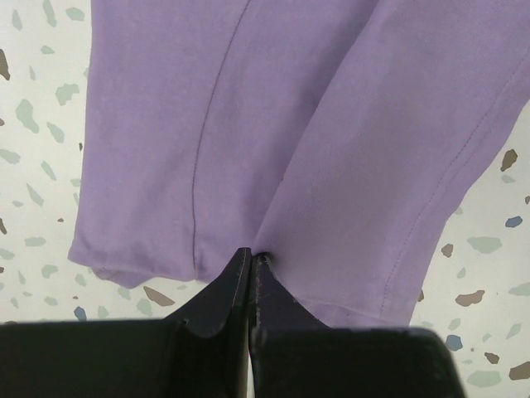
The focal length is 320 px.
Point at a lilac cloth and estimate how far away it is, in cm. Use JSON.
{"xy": [317, 133], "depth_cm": 17.3}
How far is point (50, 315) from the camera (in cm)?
28.3
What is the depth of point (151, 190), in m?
0.222
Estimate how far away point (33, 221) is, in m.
0.250
